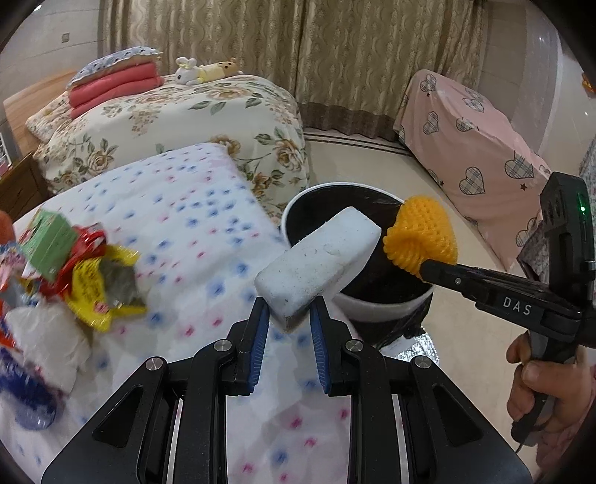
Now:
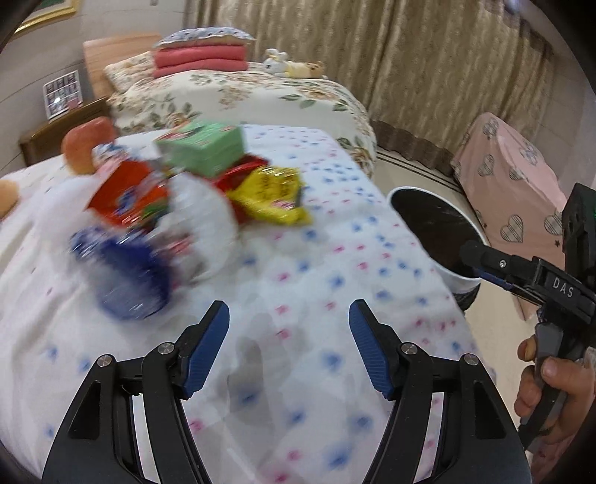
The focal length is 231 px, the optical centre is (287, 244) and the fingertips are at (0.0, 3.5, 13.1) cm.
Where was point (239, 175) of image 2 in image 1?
[69, 273]
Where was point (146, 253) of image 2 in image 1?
[22, 383]
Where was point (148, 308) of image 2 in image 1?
[45, 421]
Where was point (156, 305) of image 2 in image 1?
[50, 417]
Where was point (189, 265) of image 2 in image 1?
[54, 383]
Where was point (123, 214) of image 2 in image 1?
[8, 337]
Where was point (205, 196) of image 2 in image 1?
[31, 327]
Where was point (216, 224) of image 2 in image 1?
[49, 349]
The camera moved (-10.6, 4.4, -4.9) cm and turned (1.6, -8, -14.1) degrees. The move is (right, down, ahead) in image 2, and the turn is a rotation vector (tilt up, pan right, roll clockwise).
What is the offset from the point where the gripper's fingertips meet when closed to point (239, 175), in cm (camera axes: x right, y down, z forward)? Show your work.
Same point in image 1: (69, 273)
Lens distortion: too large to triangulate
Depth by eye ≈ 18.1 cm
Right of the camera ≈ -3.9 cm
Down from the camera ≈ -5.7 cm
Offset = (right, down, depth) - fingertips = (-3.9, -5.7, 18.1) - (0.0, 3.5, 13.1) = (-3.9, -9.2, 5.0) cm
If I closed now, would that point be between the fingertips? no
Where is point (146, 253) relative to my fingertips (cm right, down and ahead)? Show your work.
Same point in image 1: (22, 383)
Lens distortion: too large to triangulate
Depth by eye ≈ 11.5 cm
Right of the camera ≈ -8.1 cm
Down from the camera ≈ 0.5 cm
Offset = (right, down, depth) - fingertips = (-8.1, 0.5, 11.5) - (0.0, 3.5, 13.1) = (-8.1, -3.0, -1.6) cm
If I closed now, would that point be between the fingertips? no
